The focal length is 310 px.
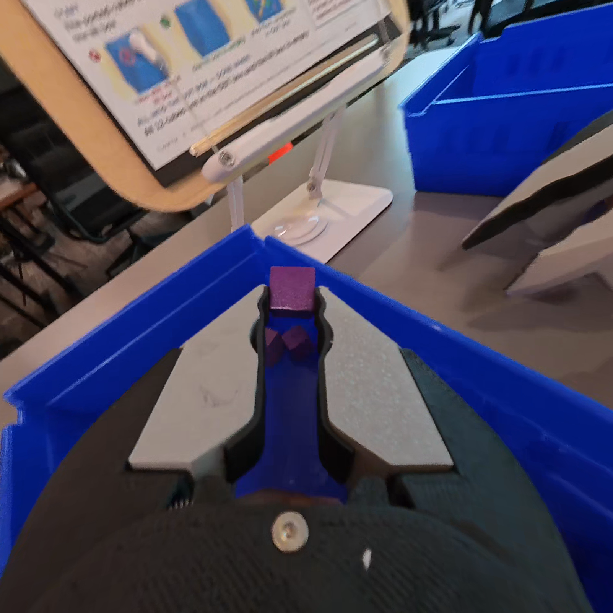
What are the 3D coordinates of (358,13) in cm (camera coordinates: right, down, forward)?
(4.7, -26.8, 29.6)

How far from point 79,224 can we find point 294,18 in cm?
164.1

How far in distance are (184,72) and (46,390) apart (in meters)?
0.251

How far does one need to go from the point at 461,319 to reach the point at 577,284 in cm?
9.0

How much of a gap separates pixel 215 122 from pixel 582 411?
0.908 ft

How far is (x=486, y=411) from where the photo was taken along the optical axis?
146 millimetres

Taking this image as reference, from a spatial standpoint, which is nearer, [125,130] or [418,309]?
[125,130]

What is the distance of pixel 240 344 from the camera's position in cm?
9.4

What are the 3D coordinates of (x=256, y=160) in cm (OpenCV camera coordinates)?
(-4.3, -12.2, 26.2)

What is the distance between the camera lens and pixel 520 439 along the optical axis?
13.8cm

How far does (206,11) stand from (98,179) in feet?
5.478

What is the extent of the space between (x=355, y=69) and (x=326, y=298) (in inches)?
10.33

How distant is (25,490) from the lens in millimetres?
155

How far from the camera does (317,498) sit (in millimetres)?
196

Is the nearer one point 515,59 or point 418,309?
point 418,309

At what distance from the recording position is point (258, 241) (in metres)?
0.254

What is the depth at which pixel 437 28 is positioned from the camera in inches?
142.91

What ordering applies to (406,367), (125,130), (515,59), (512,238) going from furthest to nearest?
(515,59) → (512,238) → (125,130) → (406,367)

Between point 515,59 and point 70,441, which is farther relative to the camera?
point 515,59

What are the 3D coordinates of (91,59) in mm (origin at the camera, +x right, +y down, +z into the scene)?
(-139, -159, 198)

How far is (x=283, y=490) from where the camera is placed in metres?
0.206

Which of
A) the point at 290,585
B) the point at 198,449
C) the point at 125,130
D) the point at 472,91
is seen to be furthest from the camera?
the point at 472,91

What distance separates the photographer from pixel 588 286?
249mm
